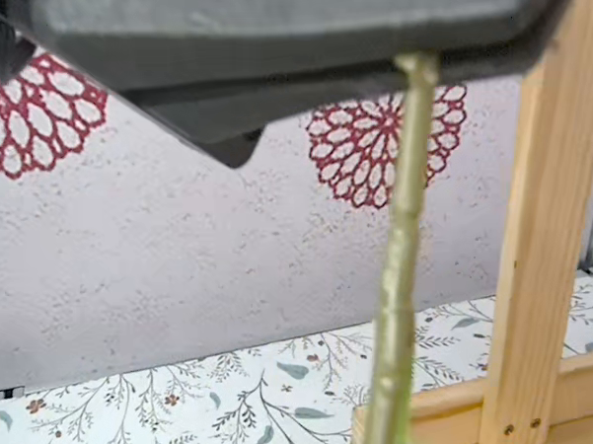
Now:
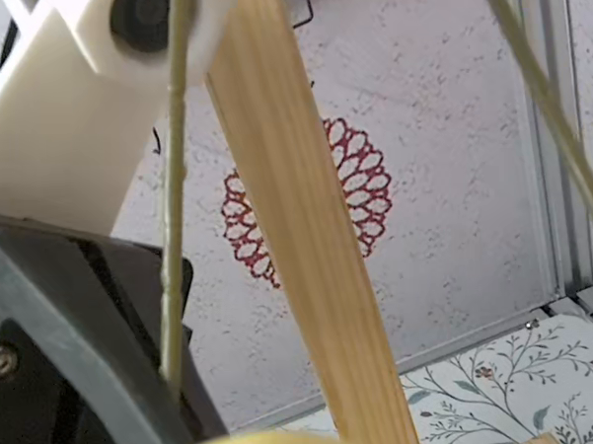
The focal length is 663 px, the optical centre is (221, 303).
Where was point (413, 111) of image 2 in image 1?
hidden
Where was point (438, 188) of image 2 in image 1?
[501, 139]
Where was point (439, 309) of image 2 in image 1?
[467, 260]
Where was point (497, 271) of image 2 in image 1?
hidden
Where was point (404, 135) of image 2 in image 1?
hidden
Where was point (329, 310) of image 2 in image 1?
[565, 132]
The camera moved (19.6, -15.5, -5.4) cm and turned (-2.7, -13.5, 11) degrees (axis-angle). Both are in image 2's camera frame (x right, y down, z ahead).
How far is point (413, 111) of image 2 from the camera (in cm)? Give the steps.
In image 1: hidden, so can't triangulate
Depth by eye ≈ 62.3 cm
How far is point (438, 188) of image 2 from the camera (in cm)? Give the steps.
In image 1: (501, 139)
Lens distortion: small, but non-square pixels can throw off triangulation
Depth by eye ≈ 66.1 cm
